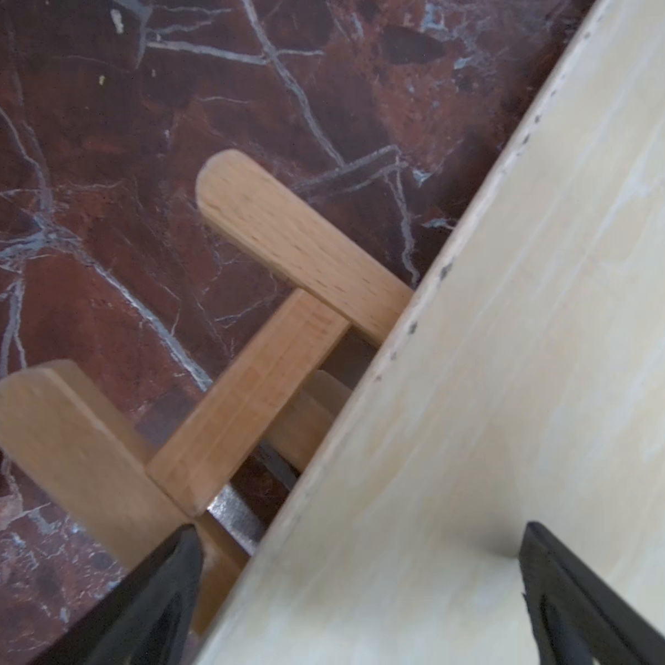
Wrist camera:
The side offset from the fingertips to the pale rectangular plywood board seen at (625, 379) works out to 8 cm to the right.
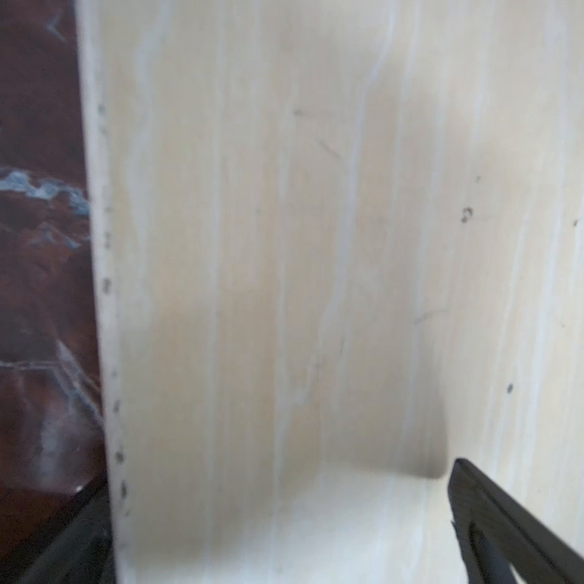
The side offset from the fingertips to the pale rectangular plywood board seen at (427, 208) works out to 4 cm to the right.
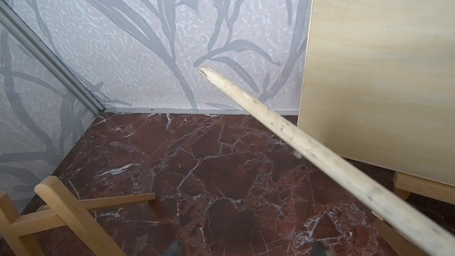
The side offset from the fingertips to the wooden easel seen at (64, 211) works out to 20 cm to the left.
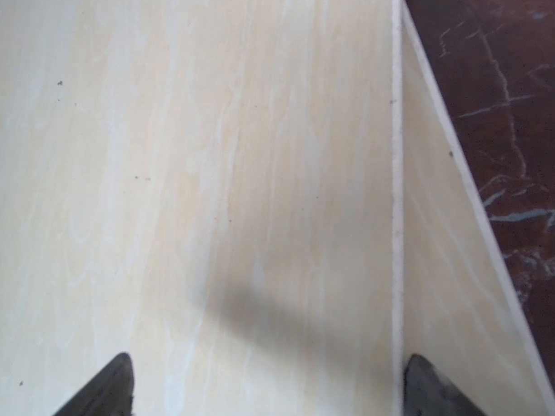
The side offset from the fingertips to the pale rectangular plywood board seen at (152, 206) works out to 6 cm to the left.
